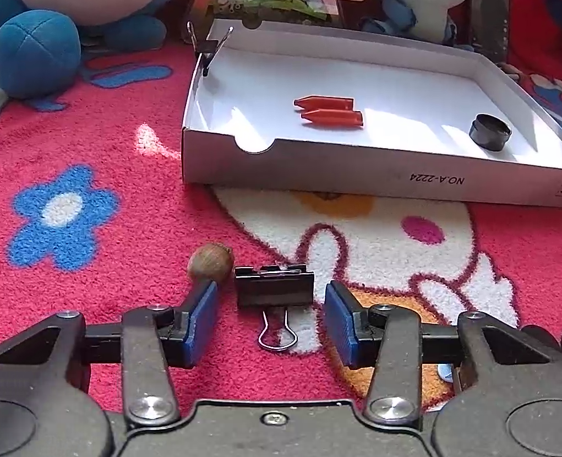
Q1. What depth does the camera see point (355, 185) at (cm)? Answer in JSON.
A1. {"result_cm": 23.1}

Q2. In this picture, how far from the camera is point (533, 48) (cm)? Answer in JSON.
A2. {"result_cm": 49.9}

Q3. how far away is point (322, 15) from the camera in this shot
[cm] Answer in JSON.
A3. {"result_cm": 39.6}

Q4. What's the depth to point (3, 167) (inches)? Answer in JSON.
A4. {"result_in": 8.4}

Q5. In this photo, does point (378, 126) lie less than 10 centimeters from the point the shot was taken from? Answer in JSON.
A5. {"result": false}

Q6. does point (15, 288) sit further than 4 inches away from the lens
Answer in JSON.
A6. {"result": true}

